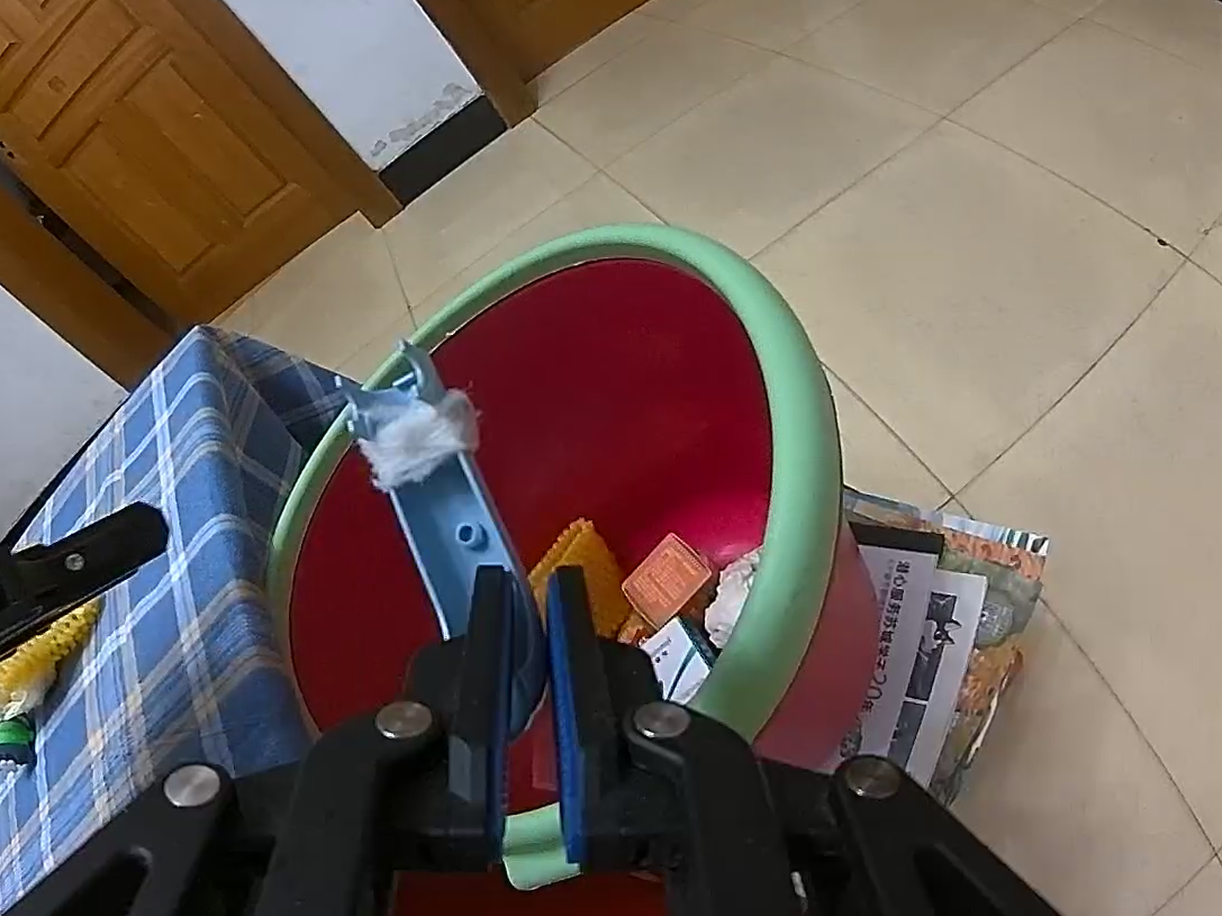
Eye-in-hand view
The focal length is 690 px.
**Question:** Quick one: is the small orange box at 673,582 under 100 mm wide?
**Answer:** yes

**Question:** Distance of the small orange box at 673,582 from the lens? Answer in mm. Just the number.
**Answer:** 409

